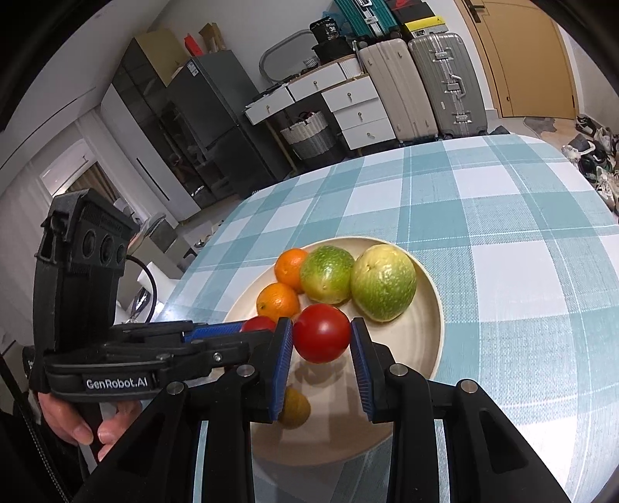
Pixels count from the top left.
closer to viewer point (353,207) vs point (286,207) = point (353,207)
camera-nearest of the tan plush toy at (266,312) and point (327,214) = can't see any tan plush toy
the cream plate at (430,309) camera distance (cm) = 15.2
